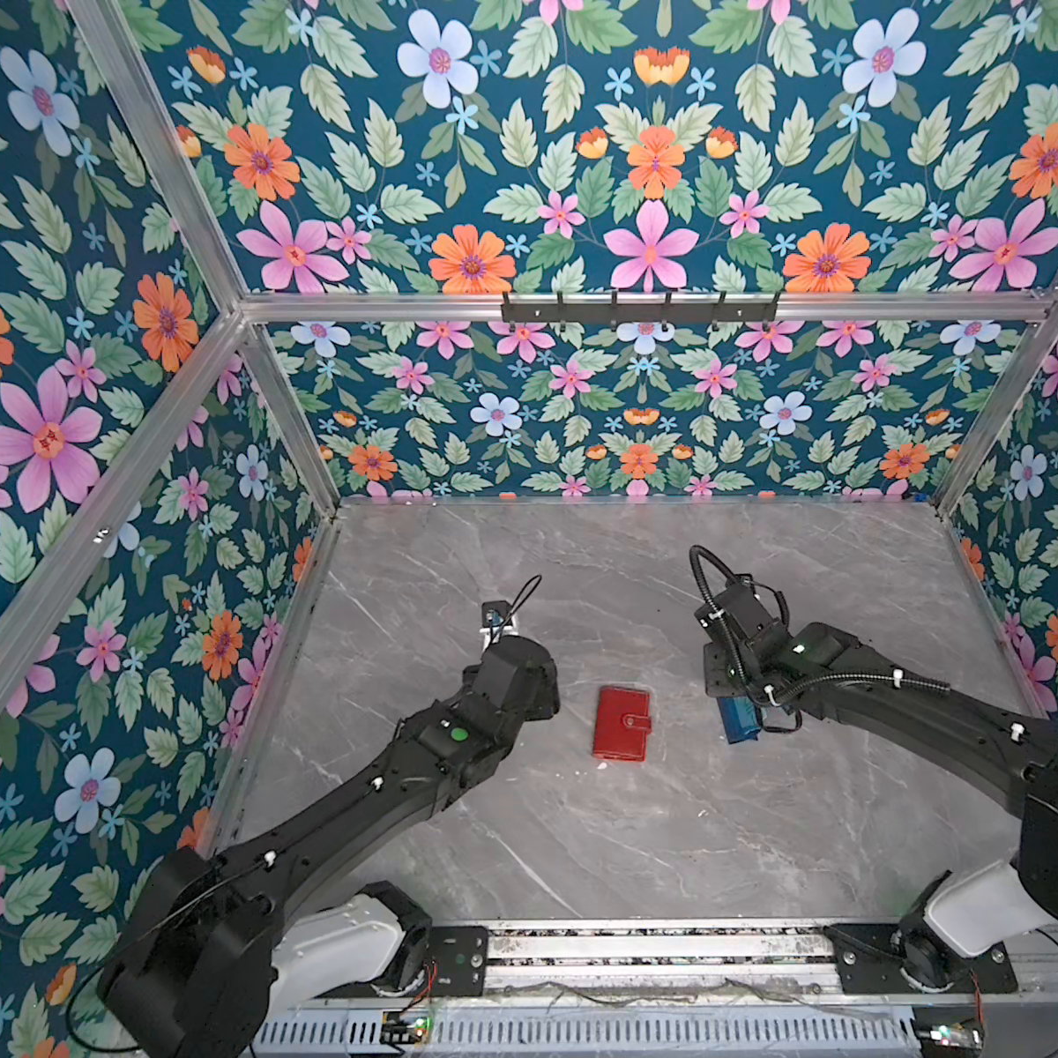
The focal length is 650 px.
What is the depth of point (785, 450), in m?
1.188
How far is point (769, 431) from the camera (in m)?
1.152
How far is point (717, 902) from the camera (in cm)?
80.5
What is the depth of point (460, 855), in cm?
84.6
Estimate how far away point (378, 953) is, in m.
0.623
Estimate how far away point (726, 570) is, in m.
0.759
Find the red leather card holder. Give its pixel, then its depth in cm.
(622, 717), 93.2 cm
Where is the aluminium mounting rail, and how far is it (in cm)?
(552, 964), 77.0 cm
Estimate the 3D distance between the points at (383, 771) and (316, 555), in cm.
79.2
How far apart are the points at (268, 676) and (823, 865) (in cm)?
88.6
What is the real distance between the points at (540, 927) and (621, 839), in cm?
14.4
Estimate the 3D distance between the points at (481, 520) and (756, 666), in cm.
70.1
